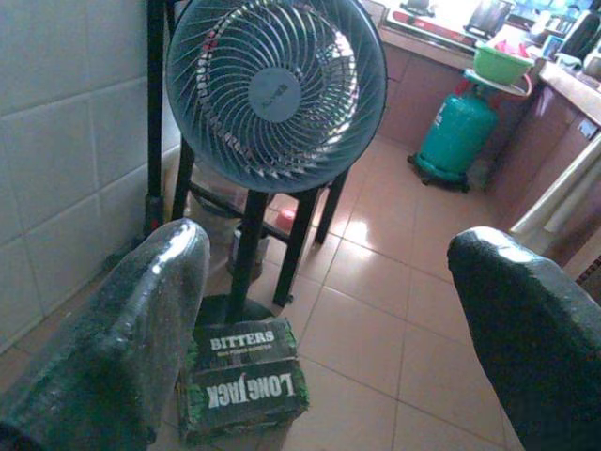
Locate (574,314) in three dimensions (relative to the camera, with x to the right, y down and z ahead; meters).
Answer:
(0.045, 0.015, 0.063)

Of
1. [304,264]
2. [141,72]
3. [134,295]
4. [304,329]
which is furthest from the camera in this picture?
[304,264]

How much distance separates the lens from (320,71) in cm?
41.2

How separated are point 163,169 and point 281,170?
57.7 cm

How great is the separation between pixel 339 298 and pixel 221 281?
31.8 cm

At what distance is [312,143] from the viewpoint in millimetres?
435

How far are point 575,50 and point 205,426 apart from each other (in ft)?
6.612

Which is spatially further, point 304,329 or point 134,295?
point 304,329

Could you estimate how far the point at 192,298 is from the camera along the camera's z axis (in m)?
0.089

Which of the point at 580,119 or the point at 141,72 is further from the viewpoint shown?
the point at 580,119

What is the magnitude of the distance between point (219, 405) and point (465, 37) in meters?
1.853

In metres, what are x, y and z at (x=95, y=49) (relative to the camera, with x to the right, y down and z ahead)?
(-0.354, -0.293, 0.649)

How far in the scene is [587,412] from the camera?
61mm

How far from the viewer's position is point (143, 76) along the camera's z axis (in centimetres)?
78.3

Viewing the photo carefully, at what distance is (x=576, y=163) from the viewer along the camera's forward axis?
1.074 meters

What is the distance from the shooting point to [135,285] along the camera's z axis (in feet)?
0.223

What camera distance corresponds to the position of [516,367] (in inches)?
2.93

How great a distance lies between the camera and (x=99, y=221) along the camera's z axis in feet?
2.721

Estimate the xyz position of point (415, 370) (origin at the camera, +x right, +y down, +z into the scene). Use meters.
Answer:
(0.271, 0.357, 0.903)

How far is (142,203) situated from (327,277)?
0.533 metres

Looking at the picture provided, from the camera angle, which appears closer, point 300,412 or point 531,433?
point 531,433

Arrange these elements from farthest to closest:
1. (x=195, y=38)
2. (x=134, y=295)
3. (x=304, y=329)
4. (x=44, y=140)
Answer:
(x=304, y=329)
(x=44, y=140)
(x=195, y=38)
(x=134, y=295)
